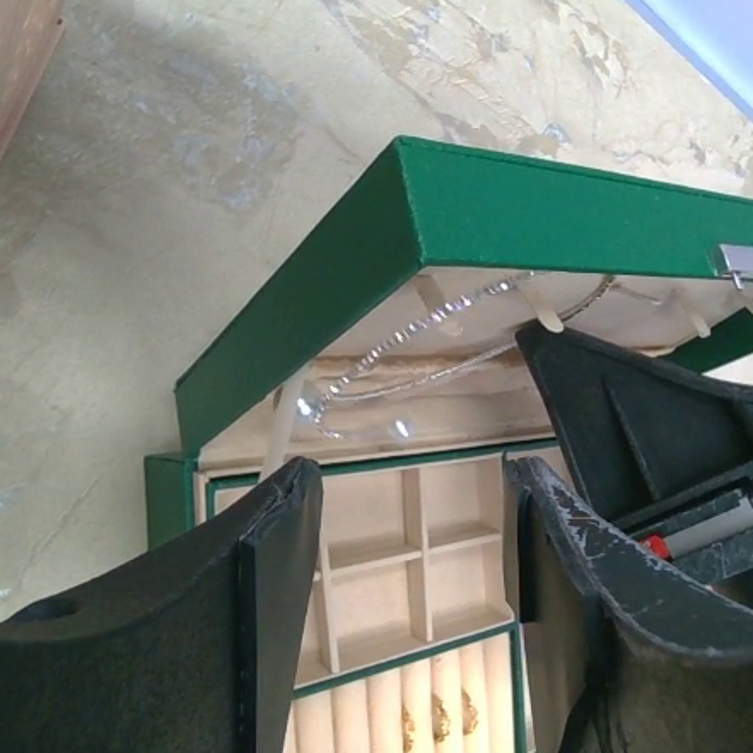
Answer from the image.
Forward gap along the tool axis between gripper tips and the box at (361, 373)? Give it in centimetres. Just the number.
9.5

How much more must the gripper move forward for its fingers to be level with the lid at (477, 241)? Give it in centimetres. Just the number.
3.9

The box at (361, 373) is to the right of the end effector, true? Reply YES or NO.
NO.

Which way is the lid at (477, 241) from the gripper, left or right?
right

